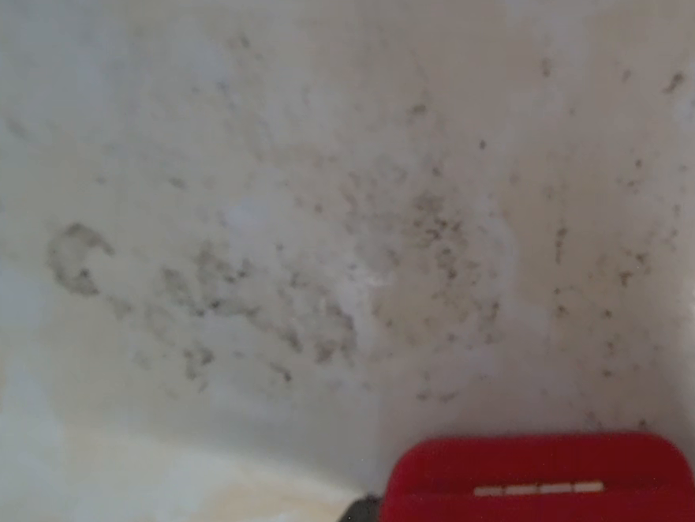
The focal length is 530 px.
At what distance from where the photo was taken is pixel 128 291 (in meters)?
0.10

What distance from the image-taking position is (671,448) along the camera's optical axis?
7.8cm

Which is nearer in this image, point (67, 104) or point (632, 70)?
point (632, 70)

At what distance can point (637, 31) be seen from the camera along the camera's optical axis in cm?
5.5

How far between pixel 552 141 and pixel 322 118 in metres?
0.03

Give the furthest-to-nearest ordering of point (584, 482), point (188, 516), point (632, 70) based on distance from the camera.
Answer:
point (188, 516) → point (584, 482) → point (632, 70)

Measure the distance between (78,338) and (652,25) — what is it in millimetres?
99

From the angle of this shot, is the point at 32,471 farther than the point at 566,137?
Yes

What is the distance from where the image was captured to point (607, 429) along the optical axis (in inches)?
3.34

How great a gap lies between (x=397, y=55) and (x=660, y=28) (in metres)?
0.03

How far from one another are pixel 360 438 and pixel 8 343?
0.191 ft

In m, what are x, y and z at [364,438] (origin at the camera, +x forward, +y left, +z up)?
(0.100, -0.004, -0.029)

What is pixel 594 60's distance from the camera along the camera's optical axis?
0.06 meters

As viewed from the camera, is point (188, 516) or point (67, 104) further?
point (188, 516)

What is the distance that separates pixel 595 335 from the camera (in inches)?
3.02

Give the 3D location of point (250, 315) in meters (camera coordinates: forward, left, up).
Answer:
(0.093, 0.013, -0.008)

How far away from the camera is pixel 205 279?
0.09 meters

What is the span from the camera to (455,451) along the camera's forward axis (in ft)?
0.30

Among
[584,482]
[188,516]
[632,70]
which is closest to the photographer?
[632,70]

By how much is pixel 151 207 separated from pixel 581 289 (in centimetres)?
6.3

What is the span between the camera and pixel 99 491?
125 millimetres

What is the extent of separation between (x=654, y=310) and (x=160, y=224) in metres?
0.07

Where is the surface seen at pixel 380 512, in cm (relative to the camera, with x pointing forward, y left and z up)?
(8.4, -0.6, -3.5)
